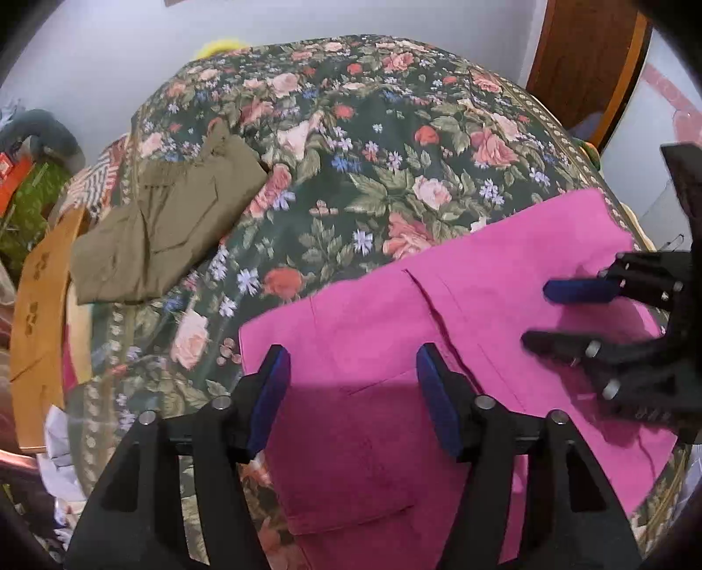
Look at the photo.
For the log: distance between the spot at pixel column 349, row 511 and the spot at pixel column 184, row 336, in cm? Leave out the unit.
16.0

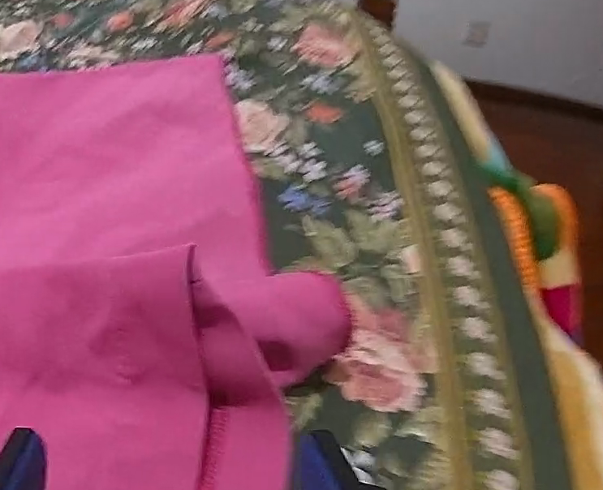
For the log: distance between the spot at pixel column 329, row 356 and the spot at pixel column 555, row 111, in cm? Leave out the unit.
207.0

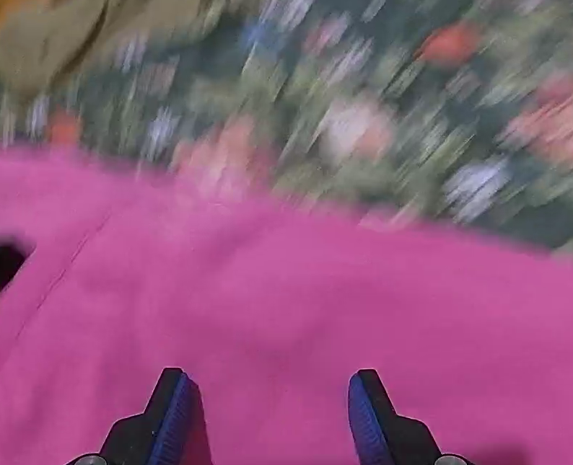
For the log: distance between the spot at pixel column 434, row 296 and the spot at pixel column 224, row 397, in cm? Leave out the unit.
6.8

